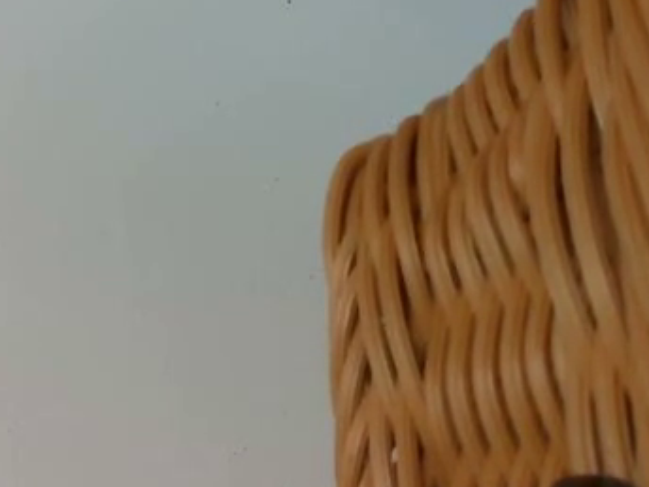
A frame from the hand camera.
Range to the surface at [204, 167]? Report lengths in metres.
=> 0.319m
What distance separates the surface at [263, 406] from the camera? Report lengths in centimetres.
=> 30.5cm
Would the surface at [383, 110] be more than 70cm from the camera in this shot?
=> No
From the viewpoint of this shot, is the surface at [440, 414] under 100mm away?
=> No
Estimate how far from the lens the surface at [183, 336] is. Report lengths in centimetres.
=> 30.0cm
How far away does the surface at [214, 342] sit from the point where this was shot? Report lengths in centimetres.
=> 30.4cm
